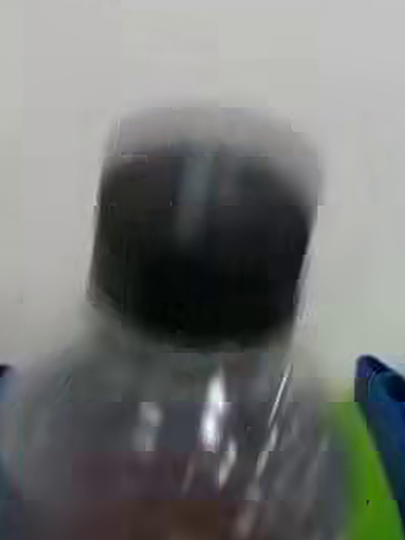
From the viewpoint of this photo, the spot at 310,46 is 23 cm away.
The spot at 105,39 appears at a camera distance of 20 cm.
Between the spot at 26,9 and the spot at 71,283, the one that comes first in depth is the spot at 26,9.
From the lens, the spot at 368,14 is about 24 cm away.
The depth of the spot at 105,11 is 20 cm.
